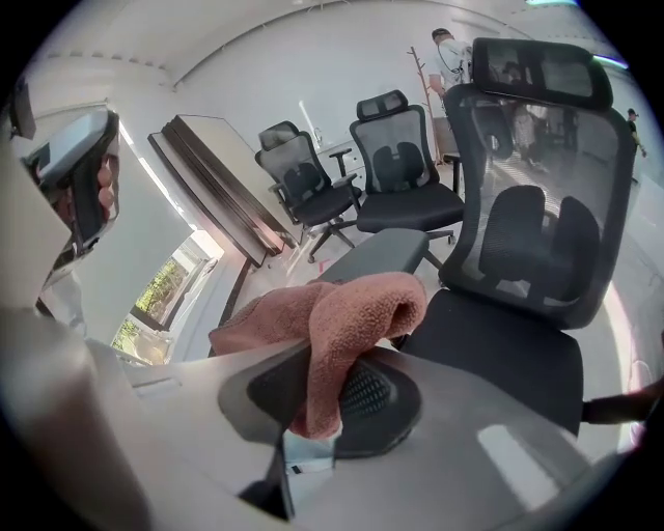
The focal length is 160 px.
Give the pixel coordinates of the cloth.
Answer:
(341, 311)

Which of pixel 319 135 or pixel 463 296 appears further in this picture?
pixel 319 135

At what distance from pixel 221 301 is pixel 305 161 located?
1547 mm

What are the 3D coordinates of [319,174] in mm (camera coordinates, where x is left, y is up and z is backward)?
(104, 815, -1357)

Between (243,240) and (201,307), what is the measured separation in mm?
838

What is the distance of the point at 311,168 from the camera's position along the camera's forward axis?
4.328ft

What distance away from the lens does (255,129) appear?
1592mm

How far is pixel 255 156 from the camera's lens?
3.720ft

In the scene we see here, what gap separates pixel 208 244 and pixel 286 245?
0.925m

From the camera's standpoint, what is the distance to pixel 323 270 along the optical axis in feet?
4.397

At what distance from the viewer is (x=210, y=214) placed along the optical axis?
133.1cm

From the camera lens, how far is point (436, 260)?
33.86 inches

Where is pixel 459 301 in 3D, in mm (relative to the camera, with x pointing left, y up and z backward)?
(-377, -115, -379)

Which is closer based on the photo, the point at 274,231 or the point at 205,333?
the point at 205,333

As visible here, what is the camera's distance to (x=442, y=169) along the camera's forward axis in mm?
1859

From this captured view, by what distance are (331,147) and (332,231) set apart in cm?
100.1

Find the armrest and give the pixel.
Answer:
(380, 253)

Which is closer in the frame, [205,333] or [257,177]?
[205,333]

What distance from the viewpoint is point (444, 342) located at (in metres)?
0.326
